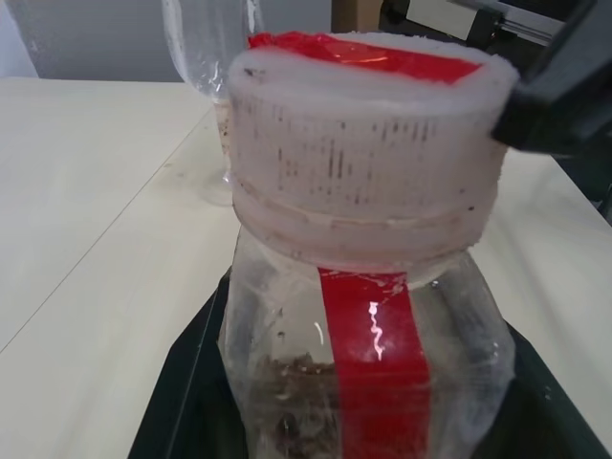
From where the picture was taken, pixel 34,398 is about 19.4 centimeters away.
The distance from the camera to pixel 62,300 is 24.6 centimeters.
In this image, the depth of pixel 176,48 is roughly 23.7 centimeters.
